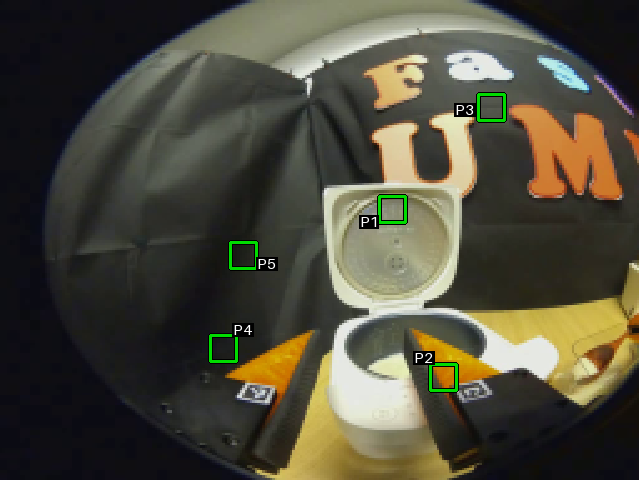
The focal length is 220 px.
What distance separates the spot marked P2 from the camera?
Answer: 2.7 inches or so.
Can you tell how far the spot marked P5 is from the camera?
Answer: Estimated at 24.4 inches.
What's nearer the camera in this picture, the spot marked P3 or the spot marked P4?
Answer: The spot marked P3 sits closer.
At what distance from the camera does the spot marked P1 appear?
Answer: Estimated at 12.7 inches.
